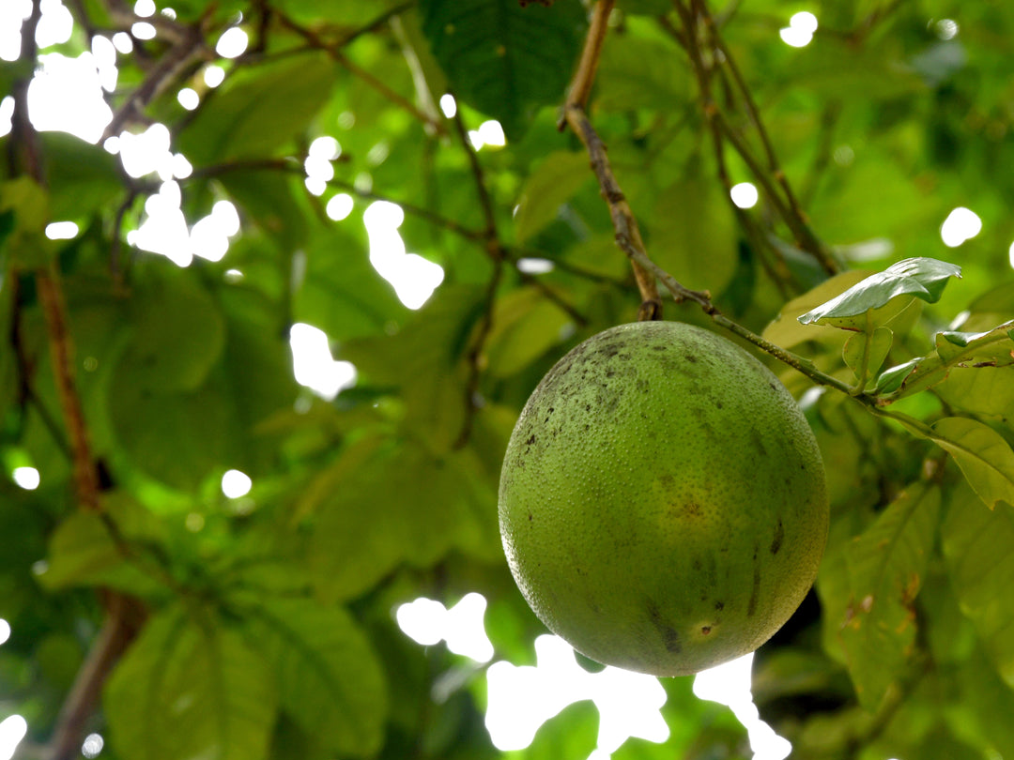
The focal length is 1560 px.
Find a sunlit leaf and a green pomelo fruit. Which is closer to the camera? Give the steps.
Sunlit leaf: pixel (888, 589), depth ~ 76.3 cm
Green pomelo fruit: pixel (664, 499), depth ~ 62.2 cm
Compare the depths: 62.2 < 76.3
Closer: green pomelo fruit
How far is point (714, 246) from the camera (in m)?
0.975
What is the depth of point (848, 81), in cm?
105.2
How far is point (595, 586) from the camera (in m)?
0.634
